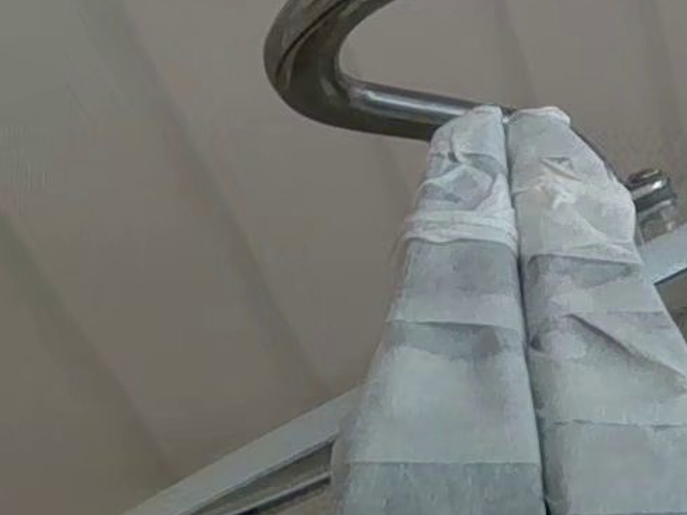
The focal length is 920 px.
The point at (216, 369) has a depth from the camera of 397 millimeters.
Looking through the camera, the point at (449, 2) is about 356 millimeters away.
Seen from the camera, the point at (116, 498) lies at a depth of 409 millimeters.
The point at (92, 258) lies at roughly 347 millimeters from the camera.
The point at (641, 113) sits 423 millimeters from the camera.
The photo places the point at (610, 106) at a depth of 413 millimeters.
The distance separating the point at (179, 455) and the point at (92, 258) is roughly 111 millimeters.
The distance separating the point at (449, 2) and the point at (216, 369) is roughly 181 millimeters.
